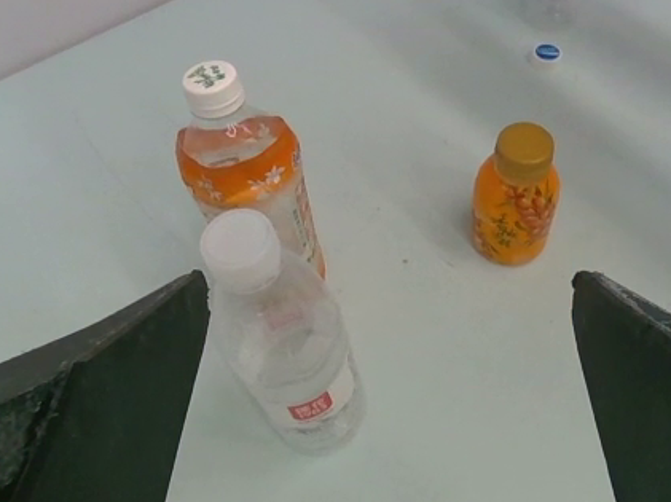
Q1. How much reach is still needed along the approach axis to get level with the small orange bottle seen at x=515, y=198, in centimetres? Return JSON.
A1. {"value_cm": 20.5}

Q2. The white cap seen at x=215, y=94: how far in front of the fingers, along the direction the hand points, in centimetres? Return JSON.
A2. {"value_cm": 16.9}

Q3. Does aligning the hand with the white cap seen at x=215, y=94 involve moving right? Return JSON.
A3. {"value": false}

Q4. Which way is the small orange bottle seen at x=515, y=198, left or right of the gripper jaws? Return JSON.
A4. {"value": "right"}

